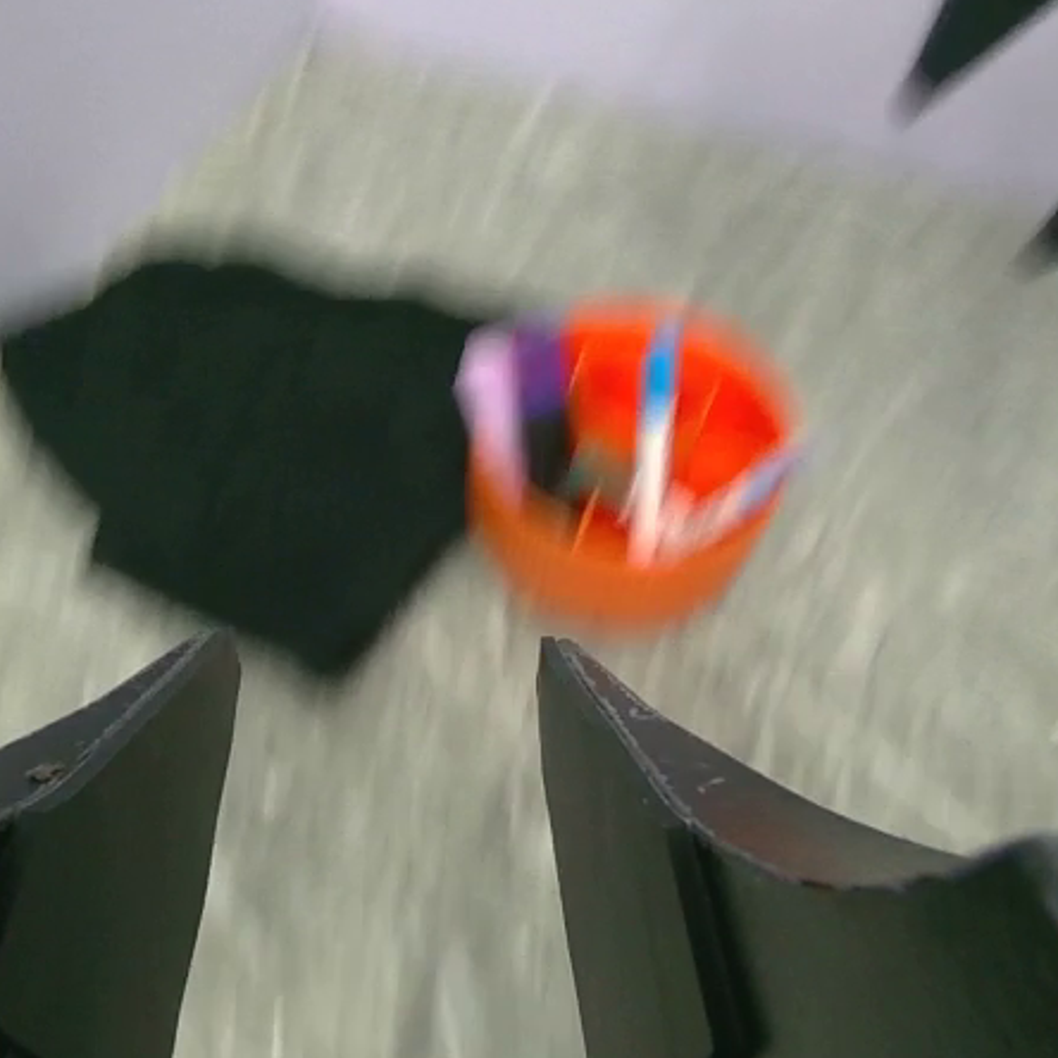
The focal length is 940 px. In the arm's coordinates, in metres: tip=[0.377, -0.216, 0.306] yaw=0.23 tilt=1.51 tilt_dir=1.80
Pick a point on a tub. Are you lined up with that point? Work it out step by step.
Tub: at (630, 468)
Spot straight below the gripper: (426, 1003)
Gap right in the picture ≈ 0.088 m
Gap up in the picture ≈ 0.193 m
Picture right, in the arm's axes = (cos(yaw), sin(yaw)) = (cos(0.23), sin(0.23)) = (0.974, 0.228)
Picture up, in the arm's axes = (-sin(yaw), cos(yaw)) = (-0.228, 0.974)
Move = gap right × picture right + gap up × picture up = 0.088 × (0.974, 0.228) + 0.193 × (-0.228, 0.974) = (0.042, 0.208) m
Target = tip + move = (0.377, -0.216) + (0.042, 0.208) = (0.419, -0.008) m
Length of the move = √(0.042² + 0.208²) = 0.212 m
Lined up (within 0.02 m)? 0.212 ≥ 0.02, so no
